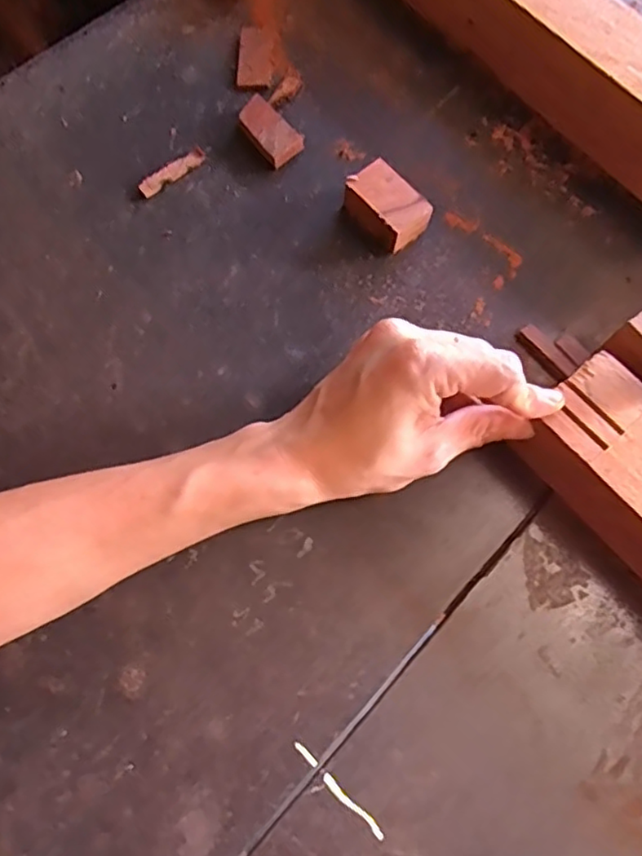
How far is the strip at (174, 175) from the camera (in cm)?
41.5
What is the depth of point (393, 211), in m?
0.37
